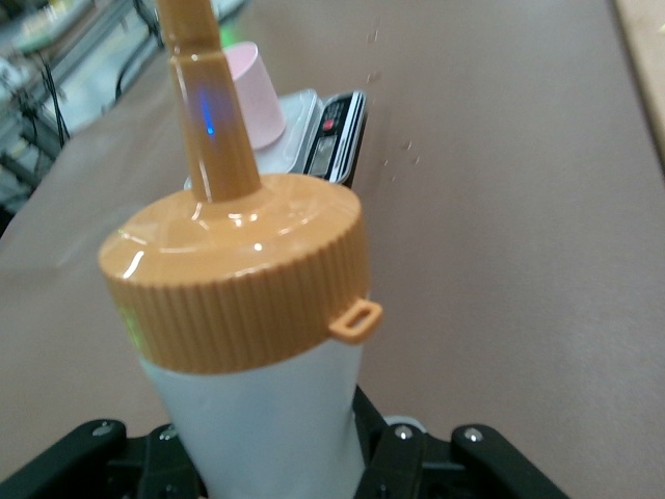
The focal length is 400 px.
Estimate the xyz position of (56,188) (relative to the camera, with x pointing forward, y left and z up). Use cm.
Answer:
(68.9, 48.2, 10.8)

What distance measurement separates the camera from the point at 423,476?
0.10 meters

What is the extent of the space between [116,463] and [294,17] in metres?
0.77

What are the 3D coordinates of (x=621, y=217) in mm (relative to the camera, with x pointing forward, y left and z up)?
(276, -199, 23)

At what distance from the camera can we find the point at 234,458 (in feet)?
0.26

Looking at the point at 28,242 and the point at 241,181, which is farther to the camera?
the point at 28,242

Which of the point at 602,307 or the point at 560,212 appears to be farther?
the point at 560,212

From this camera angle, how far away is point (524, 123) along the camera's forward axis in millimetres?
361

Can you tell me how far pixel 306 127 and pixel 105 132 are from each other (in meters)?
0.52

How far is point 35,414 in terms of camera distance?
0.39m

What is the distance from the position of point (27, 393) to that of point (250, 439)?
46.8cm

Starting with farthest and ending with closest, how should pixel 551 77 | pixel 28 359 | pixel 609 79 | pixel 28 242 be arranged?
pixel 28 242 → pixel 28 359 → pixel 551 77 → pixel 609 79

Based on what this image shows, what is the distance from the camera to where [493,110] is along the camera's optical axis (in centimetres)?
38.6

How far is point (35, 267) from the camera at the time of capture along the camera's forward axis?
560 millimetres

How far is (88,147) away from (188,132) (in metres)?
0.81

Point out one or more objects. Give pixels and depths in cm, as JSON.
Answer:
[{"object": "sauce", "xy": [254, 352], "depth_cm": 6.6}]

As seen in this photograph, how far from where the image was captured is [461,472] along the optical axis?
0.10 meters

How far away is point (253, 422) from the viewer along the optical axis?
0.07 m
